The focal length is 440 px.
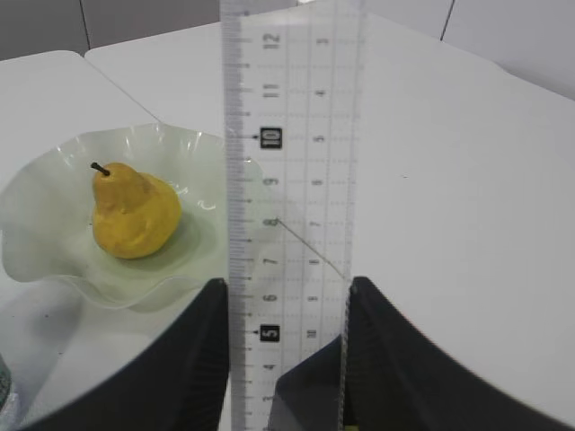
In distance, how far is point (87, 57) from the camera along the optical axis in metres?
0.691

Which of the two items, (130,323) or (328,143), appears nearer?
(328,143)

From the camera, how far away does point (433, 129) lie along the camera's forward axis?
61.4 centimetres

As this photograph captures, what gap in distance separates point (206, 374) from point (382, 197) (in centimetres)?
41.9

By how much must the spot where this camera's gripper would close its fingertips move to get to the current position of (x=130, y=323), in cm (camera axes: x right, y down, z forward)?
(-12.0, 7.0, 21.7)

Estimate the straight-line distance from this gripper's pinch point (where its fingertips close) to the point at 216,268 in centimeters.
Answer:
27.0

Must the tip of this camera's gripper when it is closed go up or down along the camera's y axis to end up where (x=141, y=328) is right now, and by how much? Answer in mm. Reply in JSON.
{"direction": "down", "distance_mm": 73}

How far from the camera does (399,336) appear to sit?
86 millimetres

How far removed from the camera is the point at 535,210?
0.495 meters

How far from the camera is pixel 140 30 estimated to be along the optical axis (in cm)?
126.8

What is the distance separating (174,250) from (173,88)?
32.3 centimetres

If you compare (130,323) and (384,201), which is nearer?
(130,323)

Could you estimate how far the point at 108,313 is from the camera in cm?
34.3

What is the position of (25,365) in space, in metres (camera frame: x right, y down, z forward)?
(-0.181, 0.115, 0.305)

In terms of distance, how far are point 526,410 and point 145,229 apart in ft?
1.082

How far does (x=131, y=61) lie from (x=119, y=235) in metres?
0.433

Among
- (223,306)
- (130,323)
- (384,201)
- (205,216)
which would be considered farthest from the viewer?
(384,201)

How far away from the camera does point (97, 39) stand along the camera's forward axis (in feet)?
3.945

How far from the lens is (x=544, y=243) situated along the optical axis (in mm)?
454

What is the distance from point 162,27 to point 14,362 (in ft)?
3.901

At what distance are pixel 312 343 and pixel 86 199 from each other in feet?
1.171

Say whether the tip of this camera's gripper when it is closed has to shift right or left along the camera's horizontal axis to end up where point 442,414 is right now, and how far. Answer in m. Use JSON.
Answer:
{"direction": "right", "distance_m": 0.023}

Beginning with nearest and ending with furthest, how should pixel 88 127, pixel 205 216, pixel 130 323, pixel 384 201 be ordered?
pixel 130 323
pixel 205 216
pixel 384 201
pixel 88 127

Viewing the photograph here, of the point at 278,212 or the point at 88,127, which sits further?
the point at 88,127

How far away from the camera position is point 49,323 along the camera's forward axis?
0.332 metres

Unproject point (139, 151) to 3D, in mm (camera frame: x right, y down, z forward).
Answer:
(-150, -47, 445)

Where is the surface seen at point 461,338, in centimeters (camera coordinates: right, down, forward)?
(13.8, 11.3, 35.5)
